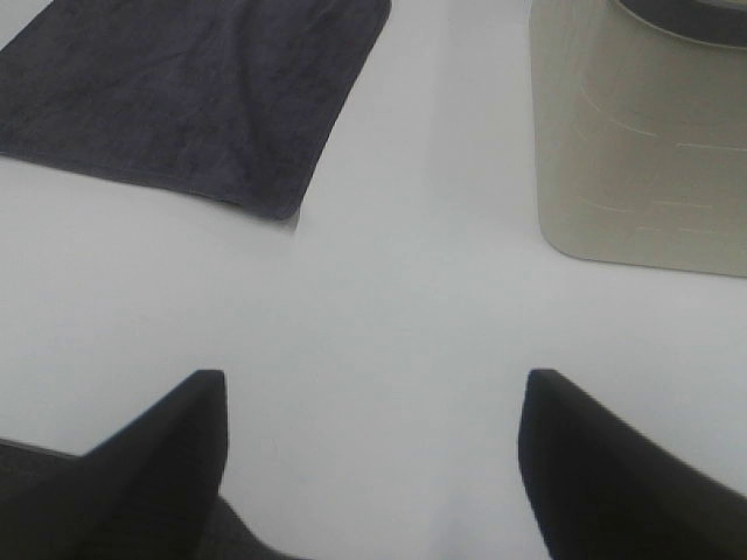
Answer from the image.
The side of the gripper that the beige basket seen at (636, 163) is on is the right.
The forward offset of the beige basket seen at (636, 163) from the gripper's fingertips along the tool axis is 8.6 in.
